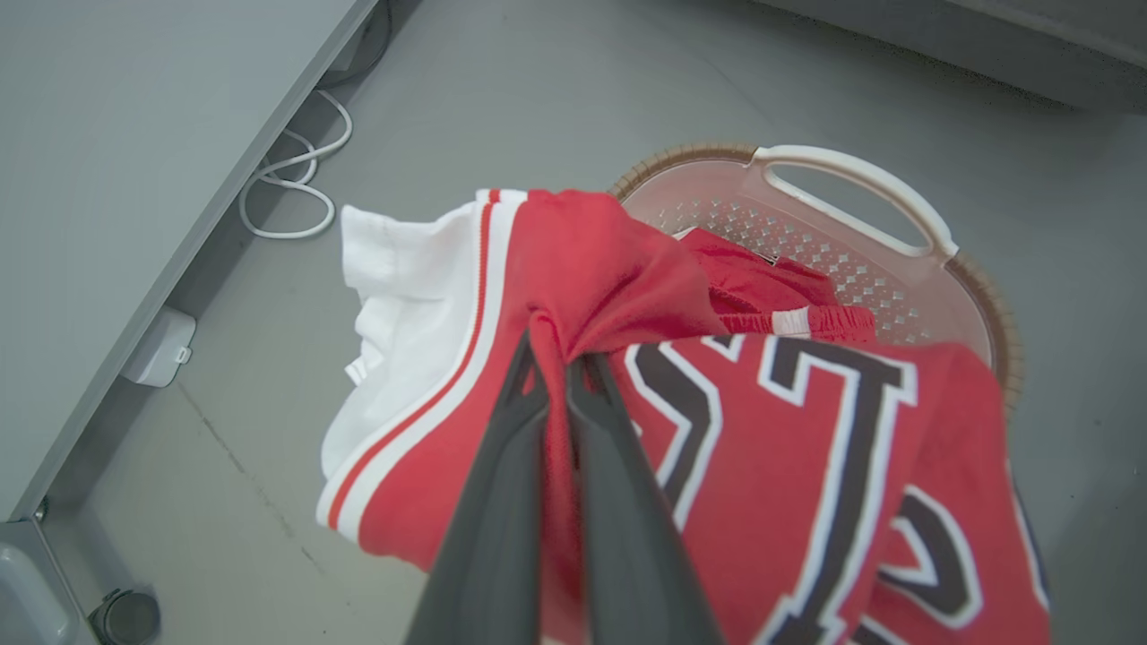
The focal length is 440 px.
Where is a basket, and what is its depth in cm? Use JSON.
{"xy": [711, 186], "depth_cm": 28.8}
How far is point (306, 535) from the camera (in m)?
0.426
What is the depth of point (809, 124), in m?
0.407
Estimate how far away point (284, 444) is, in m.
0.457
